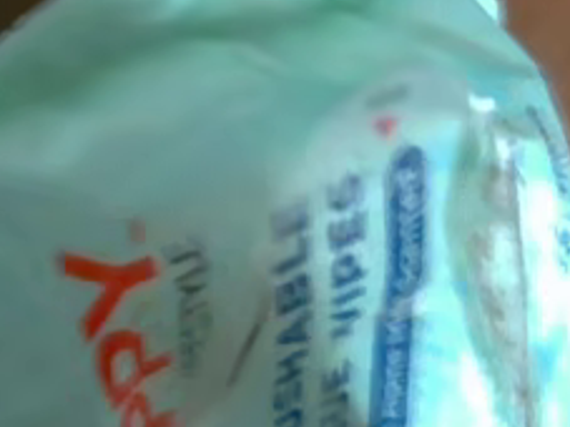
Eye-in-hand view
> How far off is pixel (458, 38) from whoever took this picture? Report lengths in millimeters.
85
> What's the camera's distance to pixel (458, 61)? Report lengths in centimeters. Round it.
8
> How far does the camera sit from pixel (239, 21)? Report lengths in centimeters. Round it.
8
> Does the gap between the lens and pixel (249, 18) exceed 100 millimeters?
no
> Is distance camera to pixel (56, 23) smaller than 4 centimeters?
no
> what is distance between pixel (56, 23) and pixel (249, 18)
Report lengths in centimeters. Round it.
2
